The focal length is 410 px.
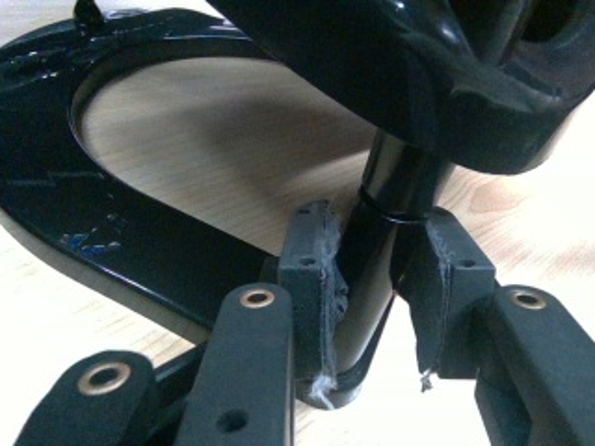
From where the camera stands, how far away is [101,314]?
0.458ft

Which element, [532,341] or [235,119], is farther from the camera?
[235,119]

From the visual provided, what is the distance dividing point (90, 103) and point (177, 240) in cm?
13.6

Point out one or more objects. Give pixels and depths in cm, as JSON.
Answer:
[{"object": "stand", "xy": [49, 186], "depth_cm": 15.2}]

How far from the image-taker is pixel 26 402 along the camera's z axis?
117 mm

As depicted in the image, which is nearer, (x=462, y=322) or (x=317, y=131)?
(x=462, y=322)

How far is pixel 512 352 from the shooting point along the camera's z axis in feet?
0.20

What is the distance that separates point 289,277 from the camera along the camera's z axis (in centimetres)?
7.8

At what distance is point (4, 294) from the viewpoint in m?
0.14

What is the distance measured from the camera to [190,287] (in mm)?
122

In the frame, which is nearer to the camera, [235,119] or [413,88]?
[413,88]

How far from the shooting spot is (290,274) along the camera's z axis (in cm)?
7.7

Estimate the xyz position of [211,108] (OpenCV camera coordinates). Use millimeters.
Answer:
(-51, -69, 248)

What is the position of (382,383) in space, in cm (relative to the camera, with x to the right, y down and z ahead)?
(2.8, 5.4, 13.3)

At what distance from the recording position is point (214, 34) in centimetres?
28.8

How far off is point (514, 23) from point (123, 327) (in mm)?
136

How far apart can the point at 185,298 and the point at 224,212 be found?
73 millimetres

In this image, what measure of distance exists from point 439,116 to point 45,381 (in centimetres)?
12.8
